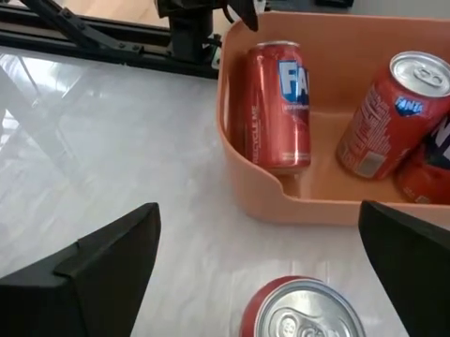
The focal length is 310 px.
Query: Relative to where the hand is now, is the red soda can near (277,97) left or right? Tell me briefly.
Result: Right.
Query: Is the red soda can near (277,97) still farther away than 12 cm along the line the tool tip is pointing? True or false?
Result: True
